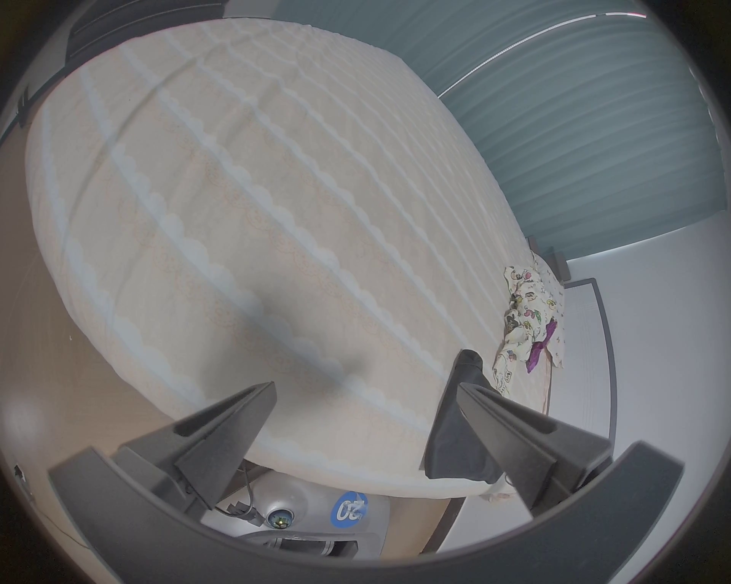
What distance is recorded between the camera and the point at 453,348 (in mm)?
280

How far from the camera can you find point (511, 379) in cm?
42.5

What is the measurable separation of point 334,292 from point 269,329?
65mm

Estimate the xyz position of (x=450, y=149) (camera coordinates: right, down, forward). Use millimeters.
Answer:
(276, -455, 515)

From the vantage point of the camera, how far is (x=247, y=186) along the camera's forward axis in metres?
0.146

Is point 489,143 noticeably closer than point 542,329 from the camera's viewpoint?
No

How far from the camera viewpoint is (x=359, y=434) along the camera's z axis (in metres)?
0.162

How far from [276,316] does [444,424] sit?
0.239 metres

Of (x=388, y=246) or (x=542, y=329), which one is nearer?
(x=388, y=246)

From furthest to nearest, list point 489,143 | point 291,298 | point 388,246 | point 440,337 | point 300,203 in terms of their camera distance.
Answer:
point 489,143 > point 440,337 > point 388,246 > point 300,203 > point 291,298

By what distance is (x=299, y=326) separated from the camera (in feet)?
0.504

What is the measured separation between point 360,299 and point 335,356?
0.196ft

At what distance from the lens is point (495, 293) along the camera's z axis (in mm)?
446

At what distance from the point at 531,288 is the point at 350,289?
633mm

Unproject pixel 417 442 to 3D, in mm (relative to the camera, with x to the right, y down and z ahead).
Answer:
(65, 184, 200)

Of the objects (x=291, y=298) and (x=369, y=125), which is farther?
(x=369, y=125)

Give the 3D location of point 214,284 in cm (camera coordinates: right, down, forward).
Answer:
(-10.8, -0.5, 12.1)

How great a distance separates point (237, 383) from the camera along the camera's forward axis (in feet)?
0.384

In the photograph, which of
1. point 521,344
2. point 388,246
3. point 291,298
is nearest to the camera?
point 291,298

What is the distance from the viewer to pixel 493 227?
57.3 cm

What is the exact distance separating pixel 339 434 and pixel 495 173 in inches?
68.56

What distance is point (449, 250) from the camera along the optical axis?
330 millimetres

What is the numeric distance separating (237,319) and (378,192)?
0.726ft
